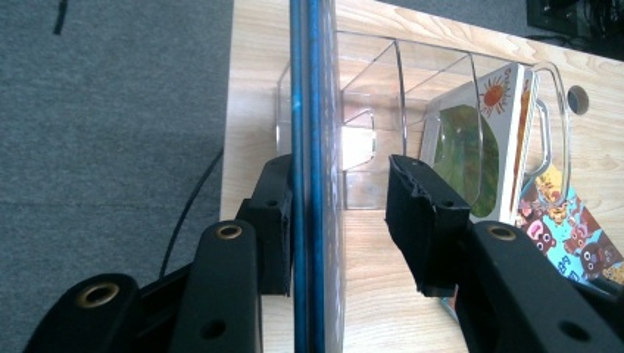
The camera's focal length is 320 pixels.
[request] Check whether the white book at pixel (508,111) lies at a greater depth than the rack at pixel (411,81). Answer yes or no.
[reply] no
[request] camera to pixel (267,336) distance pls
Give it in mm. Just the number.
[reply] 336
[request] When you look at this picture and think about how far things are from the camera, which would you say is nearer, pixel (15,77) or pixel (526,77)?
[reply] pixel (526,77)
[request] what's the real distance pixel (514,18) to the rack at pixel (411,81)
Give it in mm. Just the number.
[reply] 1393
